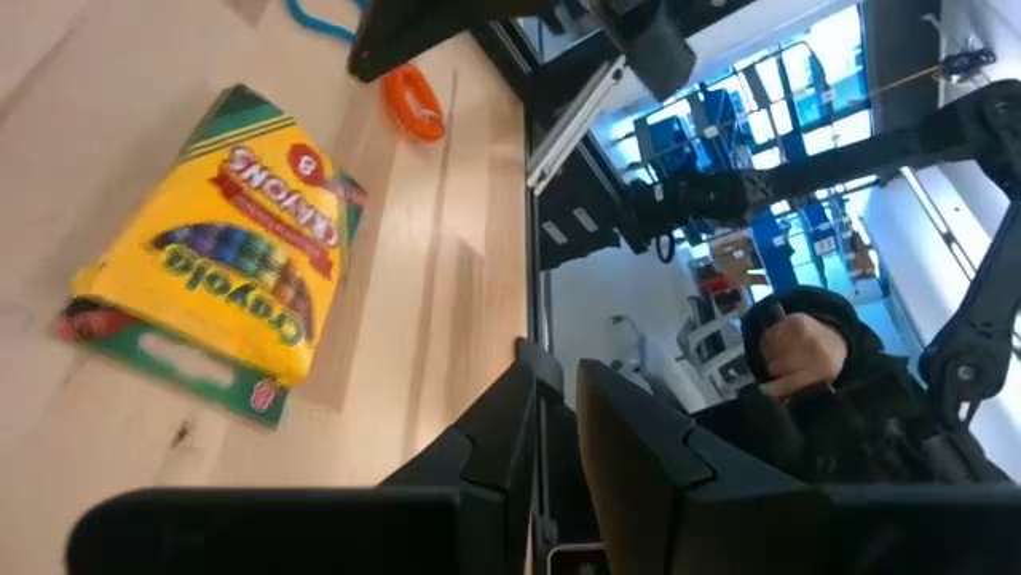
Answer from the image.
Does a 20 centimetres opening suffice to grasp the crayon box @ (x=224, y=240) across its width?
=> yep
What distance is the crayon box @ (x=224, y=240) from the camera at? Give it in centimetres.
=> 17.1 centimetres, roughly.
